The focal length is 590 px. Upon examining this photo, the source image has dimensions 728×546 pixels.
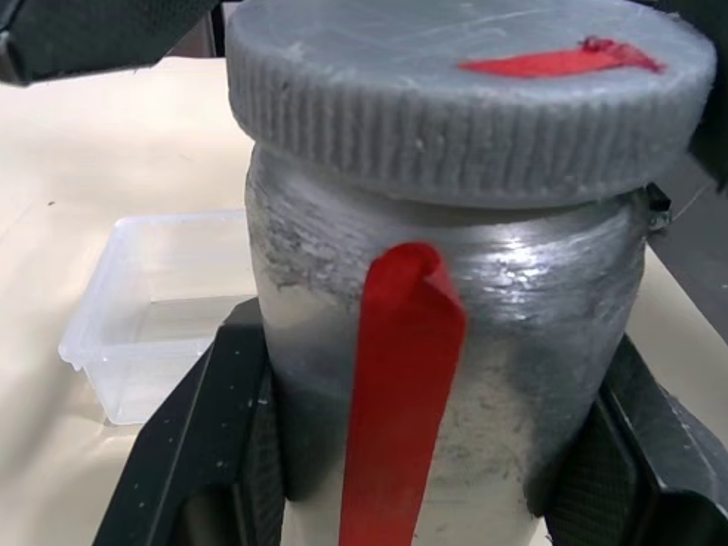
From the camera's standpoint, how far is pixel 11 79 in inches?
2.42

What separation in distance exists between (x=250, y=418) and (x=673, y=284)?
0.317 meters

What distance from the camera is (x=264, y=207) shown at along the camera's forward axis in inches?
2.39

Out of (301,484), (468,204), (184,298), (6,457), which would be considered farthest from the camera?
(184,298)

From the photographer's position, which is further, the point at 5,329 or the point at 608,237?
the point at 5,329

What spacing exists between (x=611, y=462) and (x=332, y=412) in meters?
0.031

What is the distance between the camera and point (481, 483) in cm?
6.6

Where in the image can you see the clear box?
(164, 307)

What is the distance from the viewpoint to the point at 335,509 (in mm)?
73

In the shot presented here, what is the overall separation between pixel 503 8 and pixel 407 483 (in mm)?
55

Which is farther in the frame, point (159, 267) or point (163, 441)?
point (159, 267)

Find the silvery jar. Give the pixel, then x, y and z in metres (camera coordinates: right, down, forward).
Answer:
(440, 361), at (0.007, 0.008, 0.056)

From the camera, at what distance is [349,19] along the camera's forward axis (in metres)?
0.061

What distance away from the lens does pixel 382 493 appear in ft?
0.213

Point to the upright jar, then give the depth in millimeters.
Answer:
[423,419], 59 millimeters

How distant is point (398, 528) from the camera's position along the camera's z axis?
6.9 centimetres

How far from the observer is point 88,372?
8.21 inches

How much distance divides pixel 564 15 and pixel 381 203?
34mm

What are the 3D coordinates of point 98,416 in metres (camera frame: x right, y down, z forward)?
(-0.110, 0.060, 0.241)

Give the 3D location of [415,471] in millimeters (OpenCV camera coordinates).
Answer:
(5, 21, 63)
